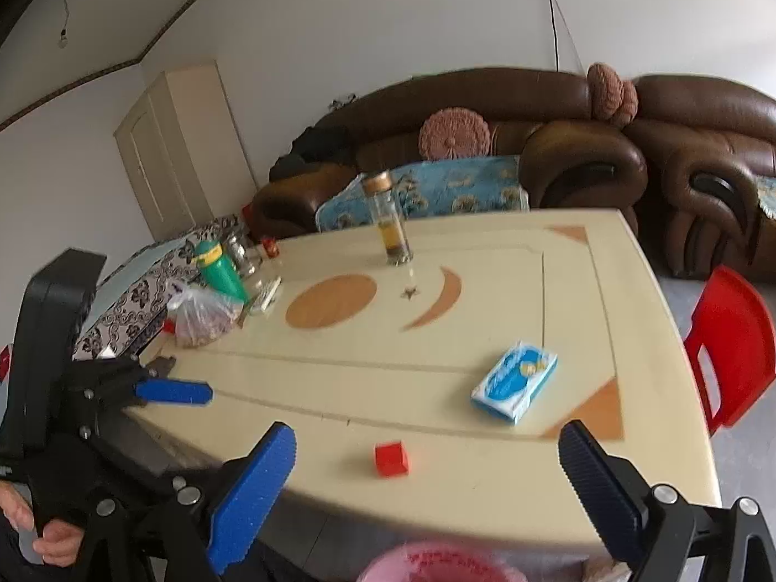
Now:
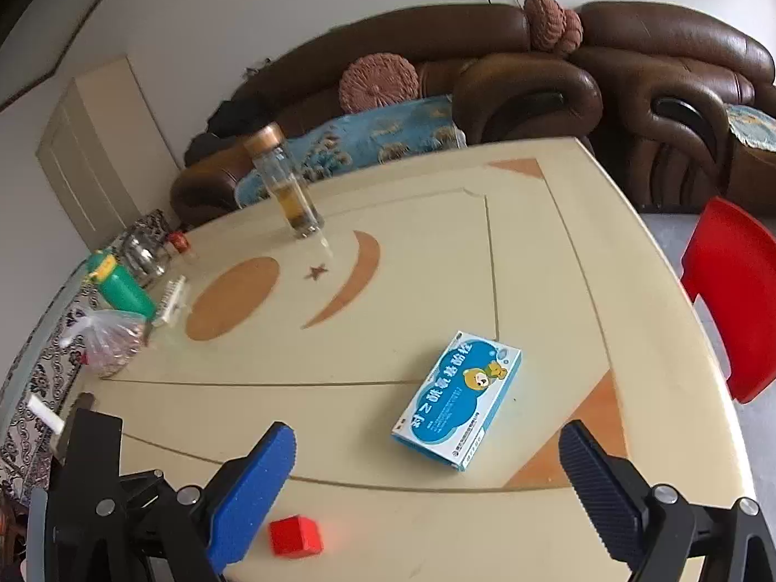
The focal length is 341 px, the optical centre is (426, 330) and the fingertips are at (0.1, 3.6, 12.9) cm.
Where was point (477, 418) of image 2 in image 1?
[526, 392]
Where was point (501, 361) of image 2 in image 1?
[544, 359]
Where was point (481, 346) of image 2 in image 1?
[532, 350]
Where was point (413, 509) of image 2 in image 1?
[477, 447]
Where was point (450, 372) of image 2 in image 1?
[512, 363]
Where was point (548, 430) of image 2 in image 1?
[571, 405]
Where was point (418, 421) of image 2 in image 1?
[489, 389]
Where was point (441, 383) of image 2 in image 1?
[505, 369]
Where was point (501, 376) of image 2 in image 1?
[543, 369]
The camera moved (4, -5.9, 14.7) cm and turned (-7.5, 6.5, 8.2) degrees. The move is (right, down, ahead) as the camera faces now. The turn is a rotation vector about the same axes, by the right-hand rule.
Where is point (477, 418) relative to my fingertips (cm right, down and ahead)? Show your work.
In image 1: (526, 392)
Lens distortion: small
Corrected for the turn = (526, 392) rotated by (7.5, -6.5, -8.2) degrees = (489, 334)
Shift in y = 334 - 418 = -84 px
Pixels from centre = 334 - 330 = 4 px
Depth = (focal length * move down - pixels from centre * move ahead) / shift = (341 * (-5.9) - 4 * 14.7) / (-84) = (-2011.9 - 58.8) / (-84) = -2070.7 / (-84) = 24.7 cm
Right of the camera ~ 3.8 cm
Down from the camera ~ 6.5 cm
Offset = (right, down, depth) - fingertips = (3.8, 6.5, 24.7) - (0.1, 3.6, 12.9) = (3.7, 2.9, 11.8) cm
Between the fingers? no
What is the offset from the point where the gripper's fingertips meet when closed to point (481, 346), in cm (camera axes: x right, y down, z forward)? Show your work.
In image 1: (532, 350)
Lens distortion: small
Corrected for the turn = (532, 350) rotated by (7.5, -6.5, -8.2) degrees = (490, 293)
Shift in y = 293 - 346 = -53 px
Pixels from centre = 293 - 330 = -37 px
Depth = (focal length * move down - pixels from centre * move ahead) / shift = (341 * (-5.9) - (-37) * 14.7) / (-53) = (-2011.9 - (-543.9)) / (-53) = -1468 / (-53) = 27.7 cm
Right of the camera = (x - centre x) * depth / focal length = (481 - 426) * 27.7 / 341 = 4.5 cm
Down from the camera = (y - centre y) * depth / focal length = (346 - 330) * 27.7 / 341 = 1.3 cm
Offset = (right, down, depth) - fingertips = (4.5, 1.3, 27.7) - (0.1, 3.6, 12.9) = (4.4, -2.3, 14.8) cm
Between the fingers? no
